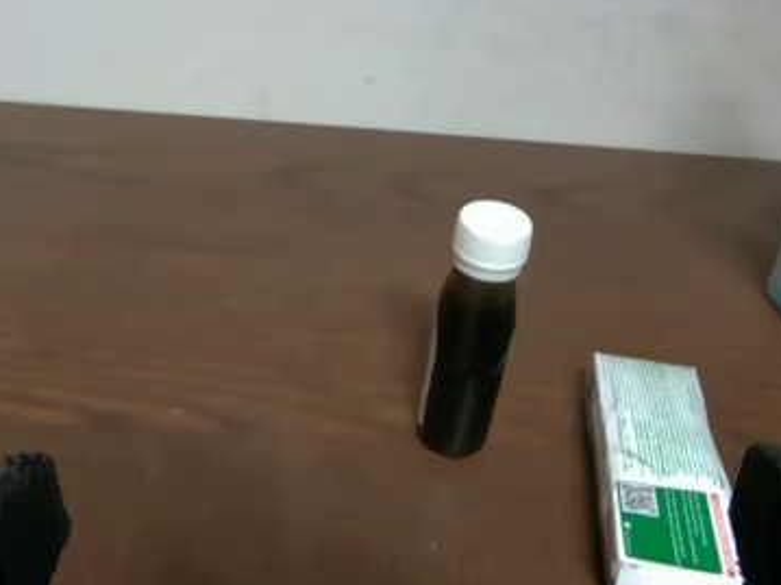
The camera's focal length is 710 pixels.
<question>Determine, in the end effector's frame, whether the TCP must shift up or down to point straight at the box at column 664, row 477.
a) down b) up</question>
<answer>a) down</answer>
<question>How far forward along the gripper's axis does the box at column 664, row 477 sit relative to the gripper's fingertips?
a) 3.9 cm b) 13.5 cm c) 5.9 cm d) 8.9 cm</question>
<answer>b) 13.5 cm</answer>
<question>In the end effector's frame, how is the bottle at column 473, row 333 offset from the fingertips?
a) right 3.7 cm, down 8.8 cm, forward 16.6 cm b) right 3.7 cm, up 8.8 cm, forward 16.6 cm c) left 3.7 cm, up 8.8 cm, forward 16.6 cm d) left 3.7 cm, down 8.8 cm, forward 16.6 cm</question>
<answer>a) right 3.7 cm, down 8.8 cm, forward 16.6 cm</answer>
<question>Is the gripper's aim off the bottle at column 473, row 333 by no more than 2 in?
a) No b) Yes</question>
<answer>a) No</answer>
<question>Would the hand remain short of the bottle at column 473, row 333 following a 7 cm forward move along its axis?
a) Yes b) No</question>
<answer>a) Yes</answer>
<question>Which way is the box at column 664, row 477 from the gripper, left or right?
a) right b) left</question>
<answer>a) right</answer>
